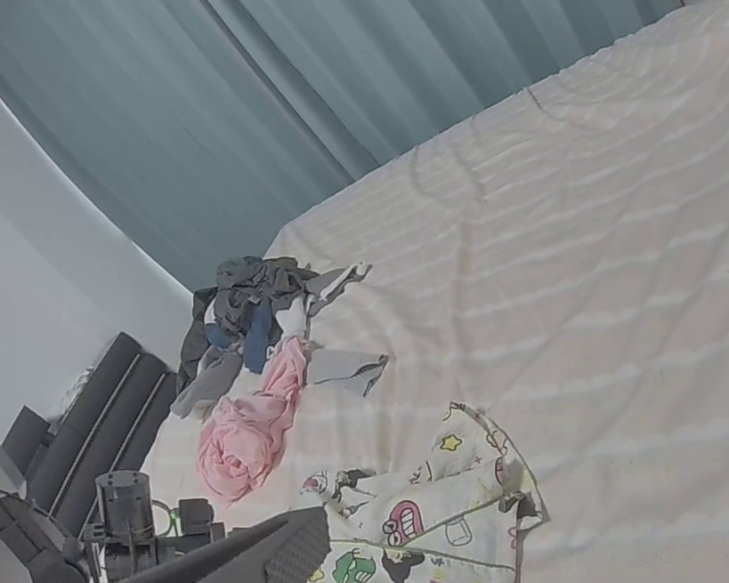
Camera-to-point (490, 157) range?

It's roughly 38.0 inches from the lens.

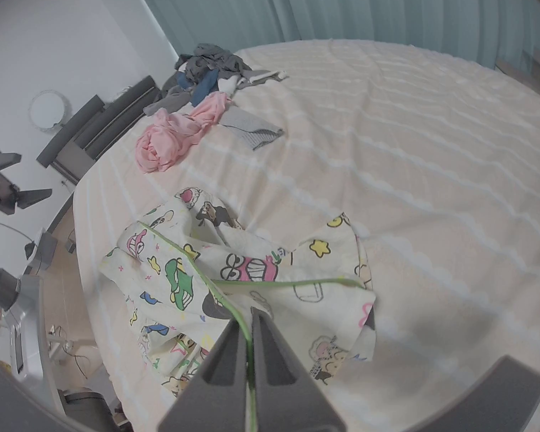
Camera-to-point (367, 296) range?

It's roughly 5.1 inches from the lens.

